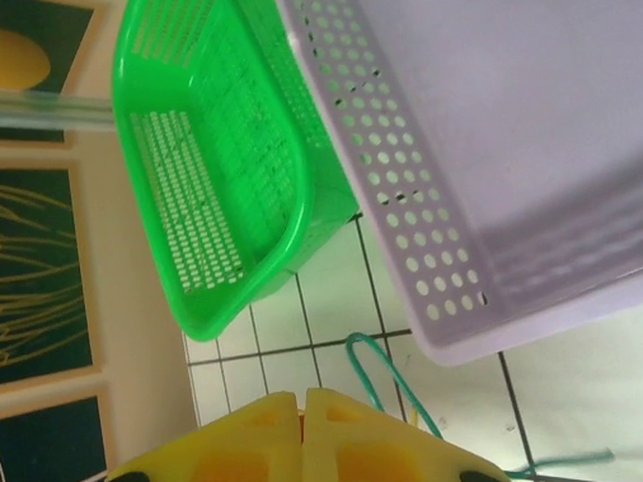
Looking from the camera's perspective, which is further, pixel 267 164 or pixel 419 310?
pixel 267 164

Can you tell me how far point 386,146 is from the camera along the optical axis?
0.335 m

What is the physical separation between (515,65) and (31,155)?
0.704 metres

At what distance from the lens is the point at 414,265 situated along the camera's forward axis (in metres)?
0.297

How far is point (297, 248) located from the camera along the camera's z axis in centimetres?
34.4

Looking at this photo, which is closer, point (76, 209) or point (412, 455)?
point (412, 455)

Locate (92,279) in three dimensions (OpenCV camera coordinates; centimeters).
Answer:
(-34.9, 5.8, 74.2)

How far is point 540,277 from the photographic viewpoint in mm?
306

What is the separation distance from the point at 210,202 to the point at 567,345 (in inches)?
15.57

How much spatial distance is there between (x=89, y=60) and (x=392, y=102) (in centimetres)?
51.7

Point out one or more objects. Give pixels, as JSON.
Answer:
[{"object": "green strand", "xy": [398, 377]}]

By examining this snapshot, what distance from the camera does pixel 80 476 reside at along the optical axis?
67.1cm

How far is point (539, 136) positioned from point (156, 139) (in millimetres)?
435

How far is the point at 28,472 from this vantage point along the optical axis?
2.088 ft

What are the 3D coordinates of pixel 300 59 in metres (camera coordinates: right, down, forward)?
(-0.014, -0.123, 0.336)

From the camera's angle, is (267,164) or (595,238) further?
(267,164)

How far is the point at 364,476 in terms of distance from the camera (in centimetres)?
7.2

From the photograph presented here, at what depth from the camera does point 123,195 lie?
80.4cm
